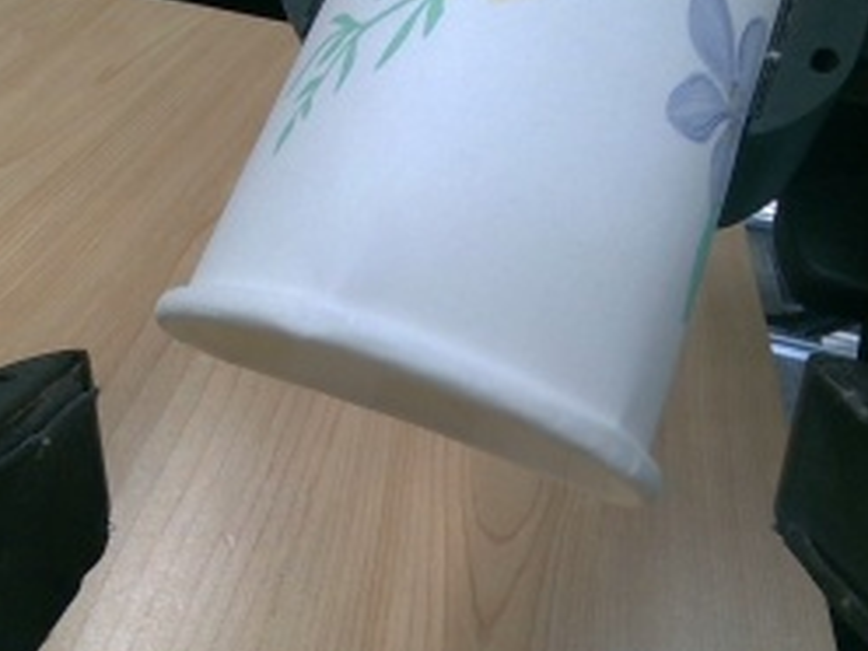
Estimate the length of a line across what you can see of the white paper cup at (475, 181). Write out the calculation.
Real span: about 4.6 cm
Edge pixels: (268, 129), (709, 240)
Span in the image = sqrt((709 - 268)^2 + (240 - 129)^2) = 455 px
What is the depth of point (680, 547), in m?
0.232
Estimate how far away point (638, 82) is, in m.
0.071
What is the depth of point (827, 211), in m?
0.333
